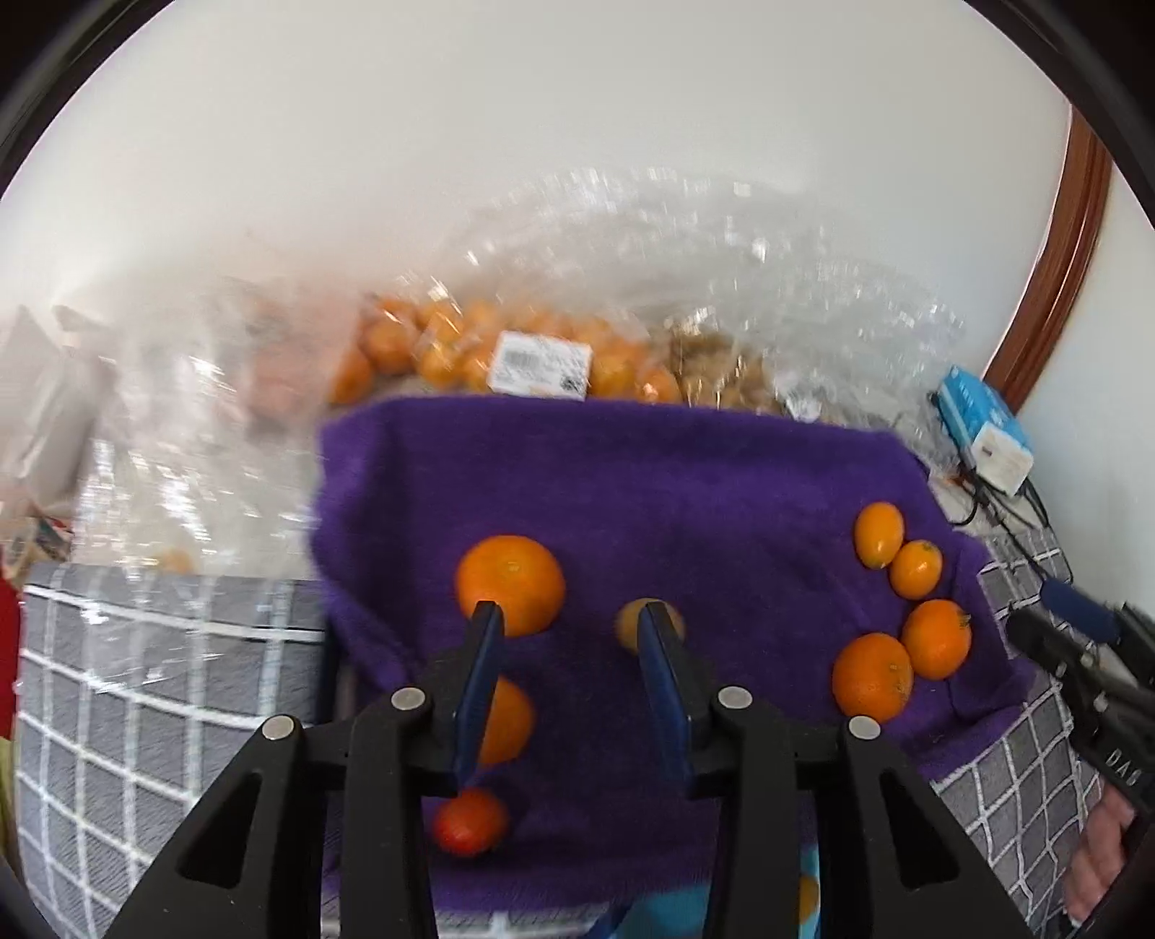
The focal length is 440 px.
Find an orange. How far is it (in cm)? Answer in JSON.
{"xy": [511, 572], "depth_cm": 15.4}
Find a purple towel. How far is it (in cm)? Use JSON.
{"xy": [728, 516], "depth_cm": 22.2}
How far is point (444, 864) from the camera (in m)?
0.11
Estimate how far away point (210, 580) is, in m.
0.15
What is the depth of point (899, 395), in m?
0.32
